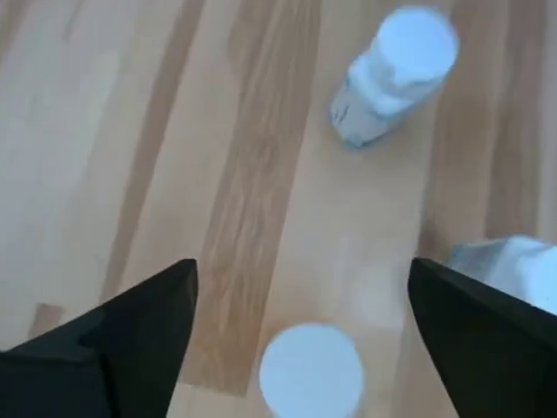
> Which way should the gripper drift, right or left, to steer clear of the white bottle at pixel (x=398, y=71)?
left
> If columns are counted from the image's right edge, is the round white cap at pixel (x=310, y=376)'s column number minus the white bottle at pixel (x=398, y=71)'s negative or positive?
positive
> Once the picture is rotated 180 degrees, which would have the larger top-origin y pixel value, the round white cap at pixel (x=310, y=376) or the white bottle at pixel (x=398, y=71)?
the white bottle
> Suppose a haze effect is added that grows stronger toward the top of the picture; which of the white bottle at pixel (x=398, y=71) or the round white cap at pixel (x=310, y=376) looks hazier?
the white bottle
